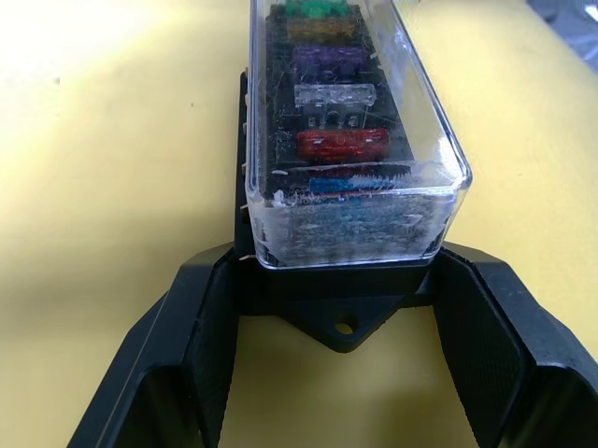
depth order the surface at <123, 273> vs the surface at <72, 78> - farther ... the surface at <72, 78>
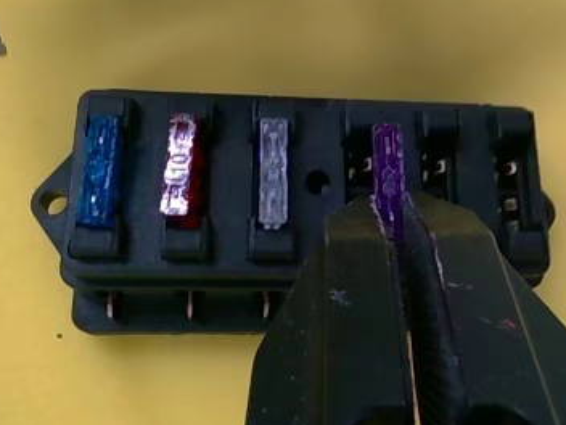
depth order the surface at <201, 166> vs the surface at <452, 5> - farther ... the surface at <452, 5>
